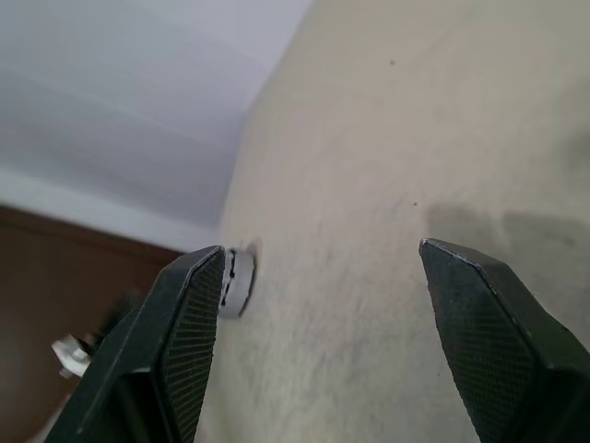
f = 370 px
**Give the range difference of the spot at (x=102, y=136) relative to the spot at (x=486, y=290). I need it in millimeters. Reply in plain English.**
Estimated 827 millimetres.

**Give the range difference of the spot at (x=284, y=397) relative to the spot at (x=336, y=315). I need it in millimeters. Reply in plain English.**
Estimated 41 millimetres.

**Give the range difference of the spot at (x=366, y=388) relative to the spot at (x=506, y=391). I need it in millimeters. Reply in plain English.**
Estimated 104 millimetres.

**what is distance of the spot at (x=546, y=236) to the camera
I need it in millimeters. Reply in plain English.**
It's roughly 106 millimetres from the lens.

**What's the 3D distance the spot at (x=102, y=136) to the spot at (x=366, y=388), in millimeters? Reply in plain English.**
The distance is about 930 millimetres.

**How far are the spot at (x=506, y=391) and the spot at (x=336, y=315) from each other, in millimeters? Reply in plain English.**
Roughly 157 millimetres.

